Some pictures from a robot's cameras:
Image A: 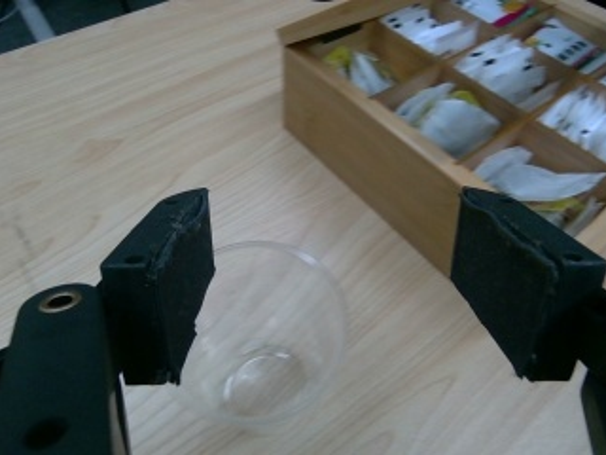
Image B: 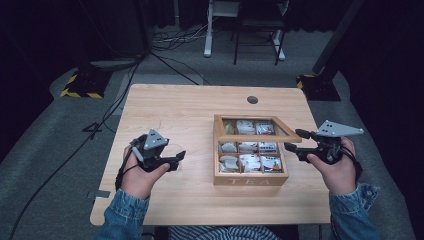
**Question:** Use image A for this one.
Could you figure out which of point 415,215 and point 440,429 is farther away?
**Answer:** That's point 415,215.

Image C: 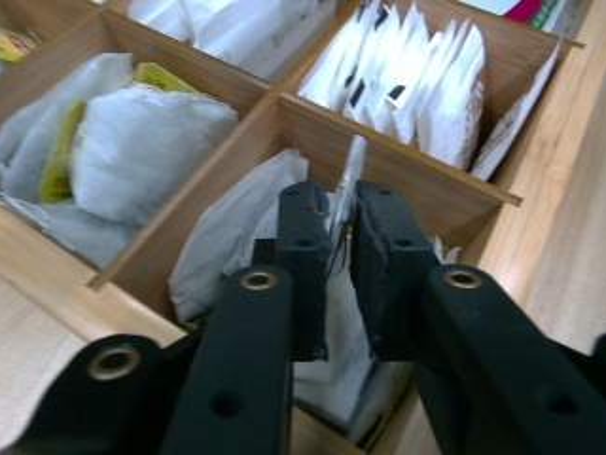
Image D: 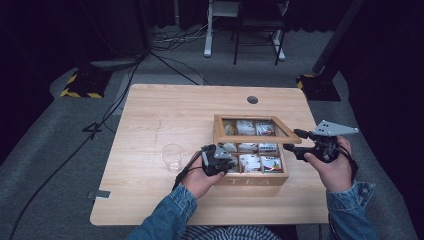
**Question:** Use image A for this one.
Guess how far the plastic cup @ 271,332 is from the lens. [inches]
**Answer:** It's roughly 9.6 in from the lens.

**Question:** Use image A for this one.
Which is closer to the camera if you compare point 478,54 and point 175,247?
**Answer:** Point 175,247, by the look of it.

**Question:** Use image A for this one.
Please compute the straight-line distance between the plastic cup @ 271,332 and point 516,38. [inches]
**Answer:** I get 11.3 in.

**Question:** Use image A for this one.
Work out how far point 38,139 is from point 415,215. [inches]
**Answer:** They're about 11.8 in apart.

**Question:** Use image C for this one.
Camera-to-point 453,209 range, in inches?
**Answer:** The camera is 4.4 in from point 453,209.

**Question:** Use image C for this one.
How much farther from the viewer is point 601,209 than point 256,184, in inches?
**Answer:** 2.7 in farther.

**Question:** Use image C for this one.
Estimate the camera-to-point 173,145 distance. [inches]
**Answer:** Around 4.7 in.

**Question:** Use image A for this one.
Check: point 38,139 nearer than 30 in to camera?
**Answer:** yes

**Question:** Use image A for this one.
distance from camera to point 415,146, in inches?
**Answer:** Maybe 9.1 in.

